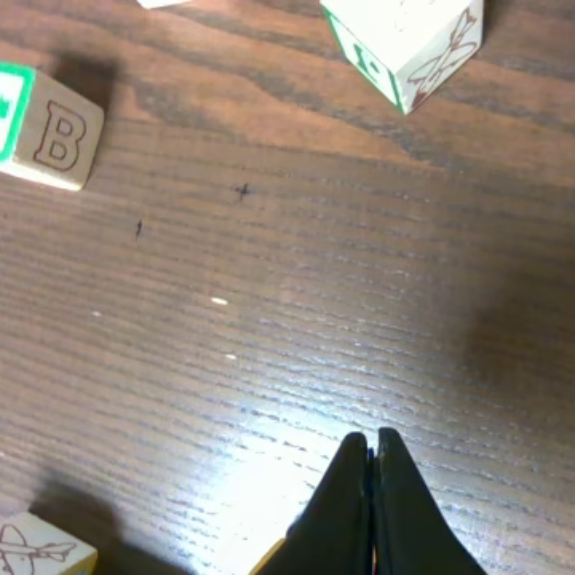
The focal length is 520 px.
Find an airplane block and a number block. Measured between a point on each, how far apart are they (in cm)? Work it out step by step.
Airplane block: at (21, 548), depth ≈ 14.9 cm
Number block: at (18, 125), depth ≈ 14.4 cm
Gap in the image plane ≈ 12.1 cm
Depth gap = 14.9 - 14.4 = 0.5 cm
Straight-line distance = √(gap in the image plane² + depth gap²) = √(12.1² + 0.5²) = 12.1 cm
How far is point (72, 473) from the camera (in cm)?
16.5
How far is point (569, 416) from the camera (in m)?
0.14
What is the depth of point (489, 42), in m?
0.15
